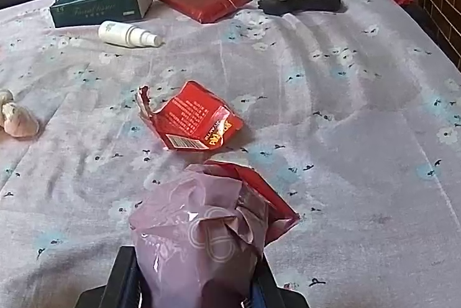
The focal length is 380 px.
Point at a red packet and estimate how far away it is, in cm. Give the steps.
Position in the image: (196, 121)
Edge pixels: (160, 137), (207, 91)
Apparent span = sqrt((207 - 160)^2 + (137 - 91)^2) = 66 px
True span: about 5.5 cm
Distance from the camera = focal length * true span / apparent span = 380 * 5.5 / 66 = 31.7 cm
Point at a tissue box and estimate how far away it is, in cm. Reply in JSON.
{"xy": [109, 0], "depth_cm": 51.7}
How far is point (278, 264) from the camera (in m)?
0.205
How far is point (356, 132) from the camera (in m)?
0.276
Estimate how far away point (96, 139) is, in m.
0.324
